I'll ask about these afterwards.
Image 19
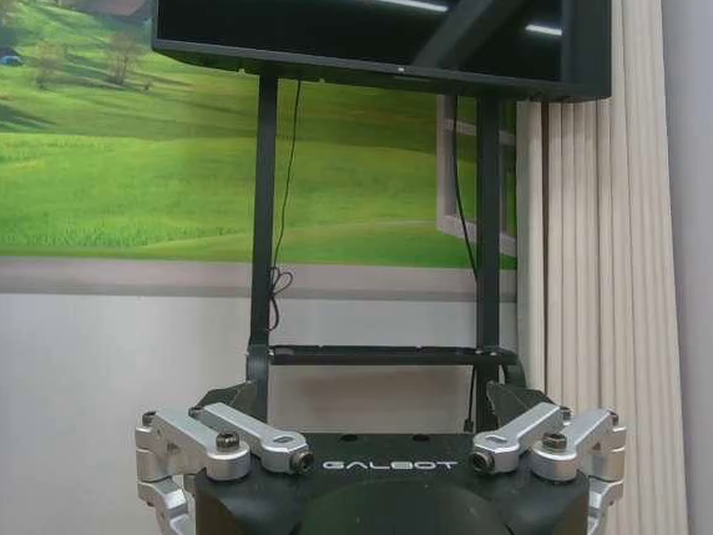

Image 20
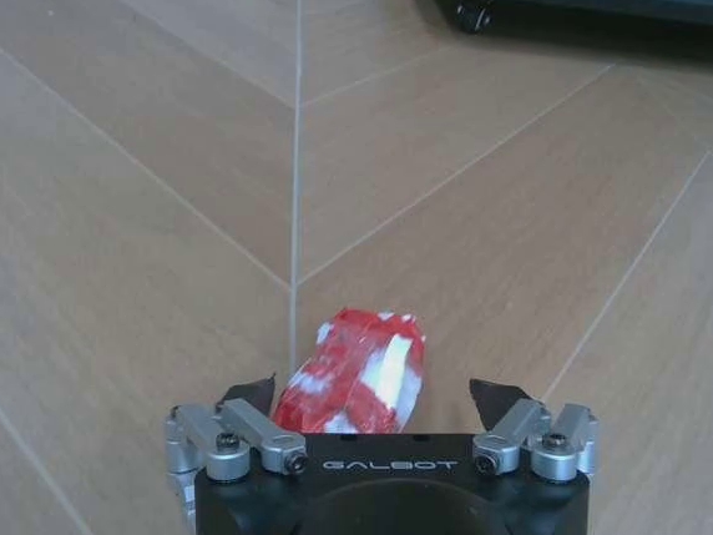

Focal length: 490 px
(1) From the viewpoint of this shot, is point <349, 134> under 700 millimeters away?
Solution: yes
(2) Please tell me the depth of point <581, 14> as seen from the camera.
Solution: Looking through the camera, point <581, 14> is about 667 millimeters away.
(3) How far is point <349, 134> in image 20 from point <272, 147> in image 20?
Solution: Measured in 3D, the distance from point <349, 134> in image 20 to point <272, 147> in image 20 is 67 millimeters.
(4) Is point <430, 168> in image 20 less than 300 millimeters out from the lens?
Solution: no
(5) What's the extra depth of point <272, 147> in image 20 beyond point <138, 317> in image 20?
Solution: Compared with point <138, 317> in image 20, point <272, 147> in image 20 is farther from the lens by 117 millimeters.
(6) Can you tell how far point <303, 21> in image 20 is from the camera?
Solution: The distance between the camera and point <303, 21> in image 20 comes out to 525 millimeters.
